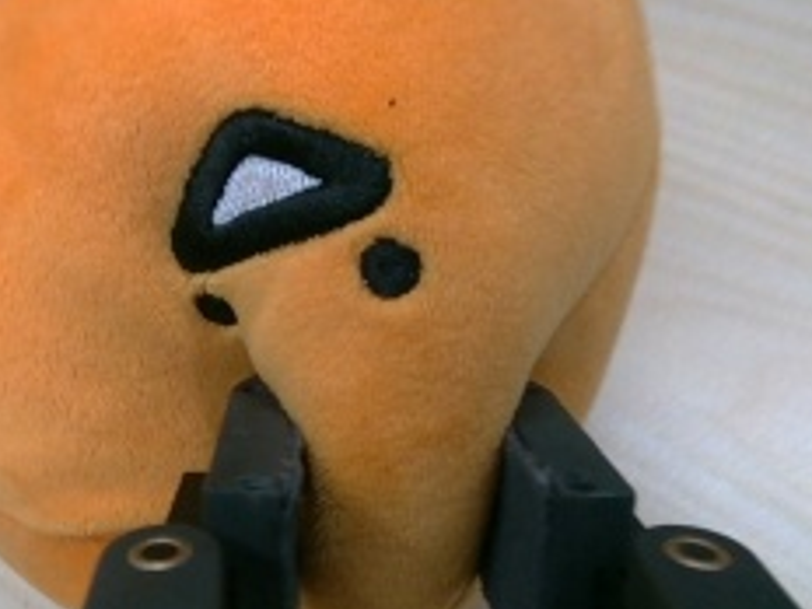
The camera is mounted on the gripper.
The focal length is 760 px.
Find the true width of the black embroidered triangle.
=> 0.013 metres
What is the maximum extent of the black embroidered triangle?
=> 0.019 metres
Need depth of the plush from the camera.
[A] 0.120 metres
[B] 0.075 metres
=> [B] 0.075 metres
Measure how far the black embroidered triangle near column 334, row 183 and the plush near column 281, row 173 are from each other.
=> 0.005 metres
